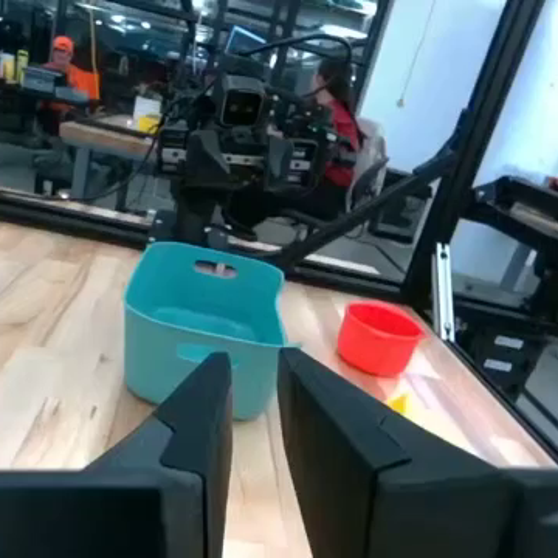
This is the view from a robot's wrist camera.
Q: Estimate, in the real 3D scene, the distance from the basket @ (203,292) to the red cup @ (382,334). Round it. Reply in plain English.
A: Roughly 8 inches in a straight line.
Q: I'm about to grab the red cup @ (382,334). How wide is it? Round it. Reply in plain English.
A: About 3 inches.
